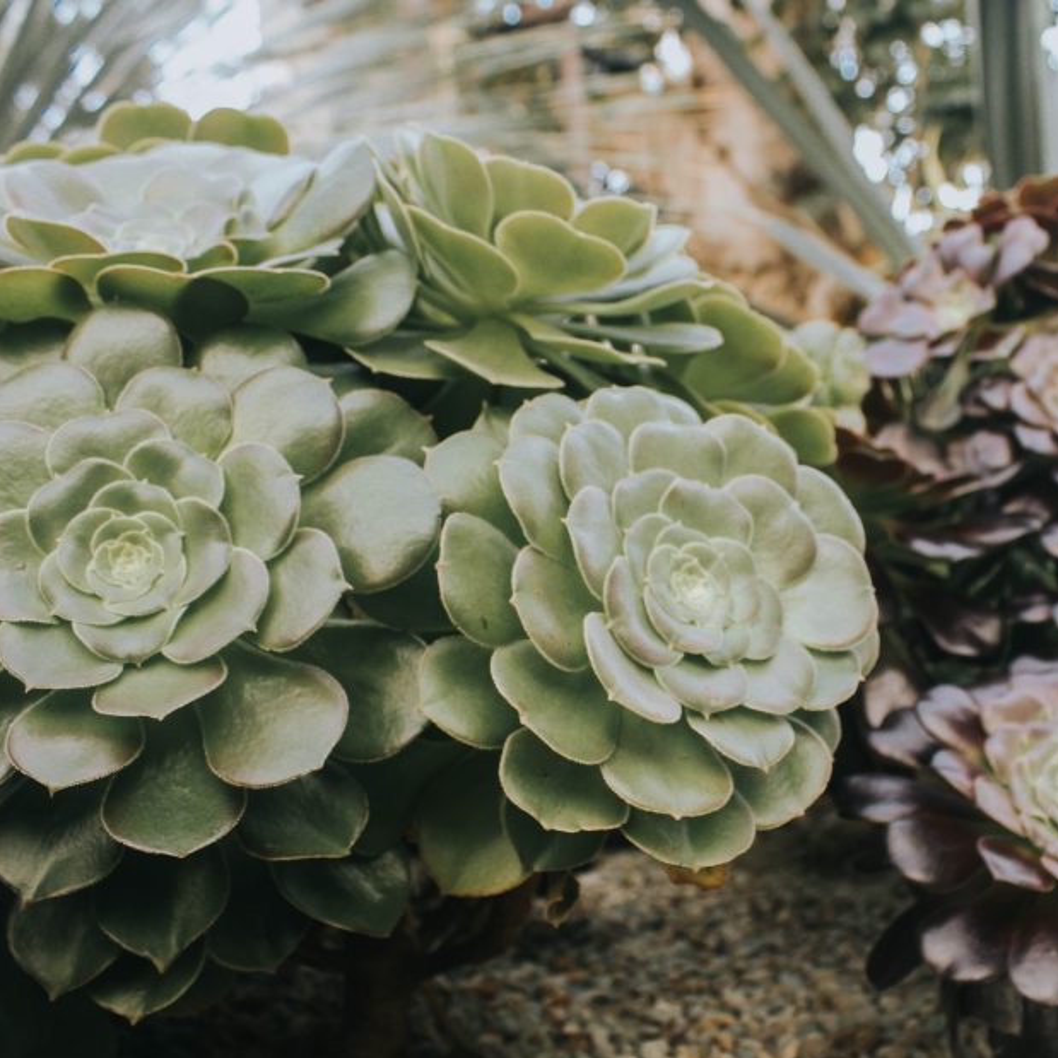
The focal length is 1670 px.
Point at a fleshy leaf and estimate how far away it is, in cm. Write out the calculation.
Position in the image: (270, 720)
Edge pixels: (205, 744), (342, 691)
Size in the image = √((342 - 205)² + (744 - 691)²) = 147 px
Actual size ≈ 4.5 cm
Distance = focal length · actual size / size in the image = 1670 · 4.5 / 147 = 51.1 cm
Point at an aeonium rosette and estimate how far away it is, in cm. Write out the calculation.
Position in the image: (638, 628)
Edge pixels: (628, 836), (653, 392)
Size in the image = √((653 - 628)² + (836 - 392)²) = 445 px
Actual size ≈ 14.9 cm
Distance = focal length · actual size / size in the image = 1670 · 14.9 / 445 = 55.9 cm
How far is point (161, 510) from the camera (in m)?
0.52
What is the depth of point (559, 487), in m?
0.56
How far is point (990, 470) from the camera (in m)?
0.79
